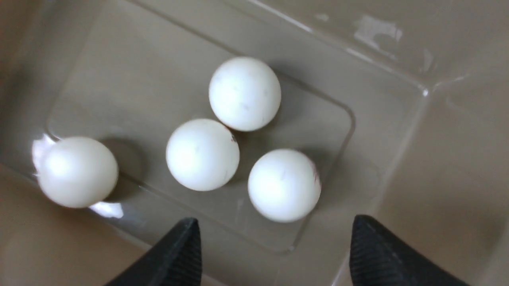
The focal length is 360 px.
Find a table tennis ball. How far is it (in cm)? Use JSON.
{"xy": [244, 88], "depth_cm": 18.5}
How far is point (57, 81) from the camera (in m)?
0.227
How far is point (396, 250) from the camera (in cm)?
9.0
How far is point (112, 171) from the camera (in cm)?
20.0
